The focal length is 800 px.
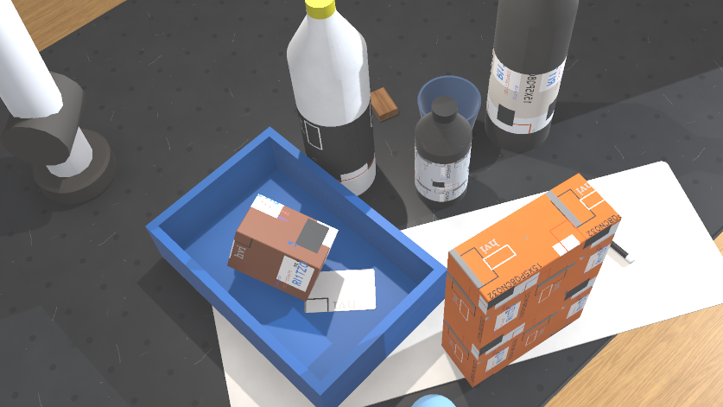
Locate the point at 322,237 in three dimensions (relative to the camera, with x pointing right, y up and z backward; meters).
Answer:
(-0.045, -0.039, -0.924)

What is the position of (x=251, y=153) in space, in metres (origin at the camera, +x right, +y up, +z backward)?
(-0.138, 0.063, -1.004)

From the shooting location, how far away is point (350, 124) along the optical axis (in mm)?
919

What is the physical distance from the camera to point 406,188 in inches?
41.28

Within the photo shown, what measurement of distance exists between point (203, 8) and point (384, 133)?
379 mm

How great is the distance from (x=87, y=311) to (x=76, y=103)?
0.843 ft

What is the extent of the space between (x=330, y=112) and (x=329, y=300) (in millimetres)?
229

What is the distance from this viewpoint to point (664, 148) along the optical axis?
1.059 m

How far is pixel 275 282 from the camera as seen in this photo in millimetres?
942

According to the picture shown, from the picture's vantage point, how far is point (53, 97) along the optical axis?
0.945m

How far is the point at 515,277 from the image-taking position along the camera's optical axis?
71.6cm

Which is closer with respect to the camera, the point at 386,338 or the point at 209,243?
the point at 386,338

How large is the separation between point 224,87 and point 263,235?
0.339 metres

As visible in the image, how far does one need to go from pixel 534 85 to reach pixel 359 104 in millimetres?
216

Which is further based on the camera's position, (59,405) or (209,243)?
(209,243)

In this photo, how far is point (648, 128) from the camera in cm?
107.8

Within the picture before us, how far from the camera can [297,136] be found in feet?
3.622

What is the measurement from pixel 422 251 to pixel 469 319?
0.146 meters

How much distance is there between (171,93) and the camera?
1.159 m

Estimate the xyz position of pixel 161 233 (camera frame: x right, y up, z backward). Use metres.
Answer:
(-0.236, -0.036, -0.943)
